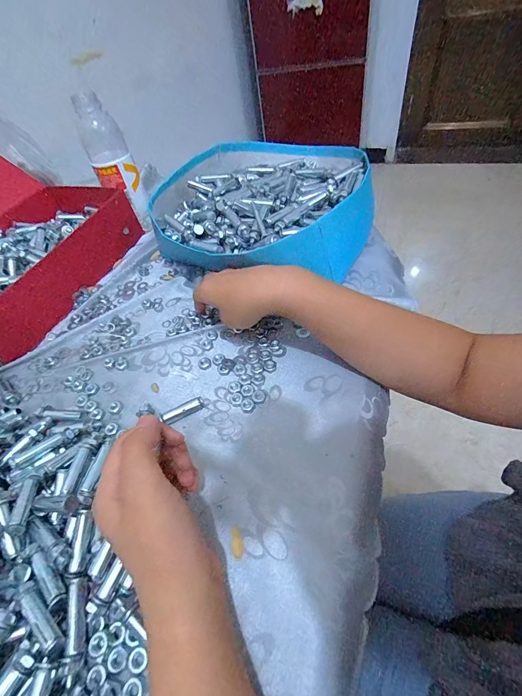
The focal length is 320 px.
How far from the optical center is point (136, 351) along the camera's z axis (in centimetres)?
38.6

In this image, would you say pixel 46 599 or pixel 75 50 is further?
pixel 75 50

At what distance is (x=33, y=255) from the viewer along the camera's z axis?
0.442m

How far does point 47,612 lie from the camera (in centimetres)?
22.2

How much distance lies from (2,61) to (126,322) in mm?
1071

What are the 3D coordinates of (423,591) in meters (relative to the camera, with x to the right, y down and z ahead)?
(0.183, 0.274, 0.364)

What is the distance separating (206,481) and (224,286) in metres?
0.181

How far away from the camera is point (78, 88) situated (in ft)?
3.389

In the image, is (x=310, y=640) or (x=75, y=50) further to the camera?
(x=75, y=50)

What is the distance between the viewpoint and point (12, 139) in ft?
1.996

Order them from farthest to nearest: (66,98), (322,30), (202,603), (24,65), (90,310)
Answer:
(322,30) > (66,98) > (24,65) > (90,310) > (202,603)

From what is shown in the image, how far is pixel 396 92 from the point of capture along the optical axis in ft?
4.082

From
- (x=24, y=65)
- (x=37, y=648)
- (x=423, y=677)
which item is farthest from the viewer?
(x=24, y=65)

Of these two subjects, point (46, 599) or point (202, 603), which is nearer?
point (202, 603)

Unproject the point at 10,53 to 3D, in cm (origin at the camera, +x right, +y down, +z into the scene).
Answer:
(-70.8, -83.0, 91.3)

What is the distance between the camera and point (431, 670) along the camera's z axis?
1.043 ft

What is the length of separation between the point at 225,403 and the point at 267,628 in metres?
0.176

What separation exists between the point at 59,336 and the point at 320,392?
0.341m

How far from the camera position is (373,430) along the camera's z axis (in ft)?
0.978

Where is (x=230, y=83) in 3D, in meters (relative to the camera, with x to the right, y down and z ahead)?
(-0.145, -1.255, 1.534)

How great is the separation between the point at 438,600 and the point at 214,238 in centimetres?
47.8

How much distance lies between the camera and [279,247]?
1.183ft

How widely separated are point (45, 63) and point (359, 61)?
1.254 metres
